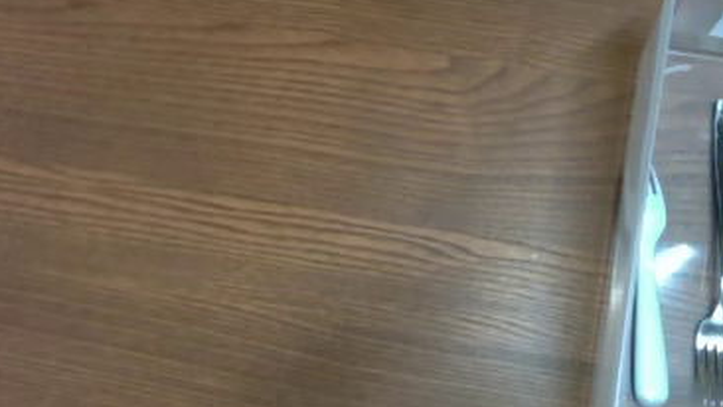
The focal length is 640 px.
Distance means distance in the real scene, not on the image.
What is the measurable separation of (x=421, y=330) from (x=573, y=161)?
0.154 meters

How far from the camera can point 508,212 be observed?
42.3 centimetres

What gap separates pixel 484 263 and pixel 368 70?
0.515ft

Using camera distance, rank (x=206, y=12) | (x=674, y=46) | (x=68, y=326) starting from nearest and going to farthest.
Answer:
(x=674, y=46)
(x=68, y=326)
(x=206, y=12)

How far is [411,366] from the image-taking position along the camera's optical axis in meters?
0.409

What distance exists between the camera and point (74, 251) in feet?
1.514

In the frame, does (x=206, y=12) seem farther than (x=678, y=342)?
Yes

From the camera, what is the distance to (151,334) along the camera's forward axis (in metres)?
0.440

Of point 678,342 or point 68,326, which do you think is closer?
point 678,342

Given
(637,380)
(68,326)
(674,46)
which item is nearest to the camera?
(637,380)

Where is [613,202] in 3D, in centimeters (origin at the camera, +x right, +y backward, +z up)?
(16.9, -41.4, 0.2)

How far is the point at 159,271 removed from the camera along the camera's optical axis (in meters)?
0.449

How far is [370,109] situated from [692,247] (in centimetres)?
23.7

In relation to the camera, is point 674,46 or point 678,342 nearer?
point 678,342

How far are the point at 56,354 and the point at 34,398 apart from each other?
1.19 inches

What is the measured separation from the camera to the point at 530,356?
0.399m

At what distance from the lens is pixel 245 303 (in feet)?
1.429

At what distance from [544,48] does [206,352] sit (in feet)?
1.006

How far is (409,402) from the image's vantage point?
404 mm

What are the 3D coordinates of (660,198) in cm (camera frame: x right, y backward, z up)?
(19.6, -39.9, 0.4)

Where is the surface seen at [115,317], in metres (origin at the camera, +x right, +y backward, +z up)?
(-0.159, -0.447, -0.076)

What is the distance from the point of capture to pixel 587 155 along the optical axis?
423 mm

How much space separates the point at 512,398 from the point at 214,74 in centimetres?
30.0
